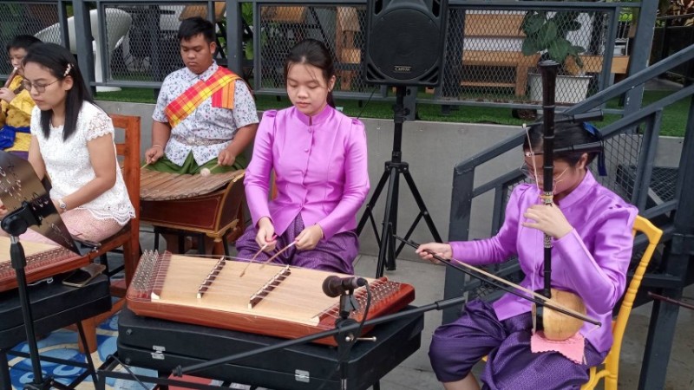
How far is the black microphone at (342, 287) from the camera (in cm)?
129.4
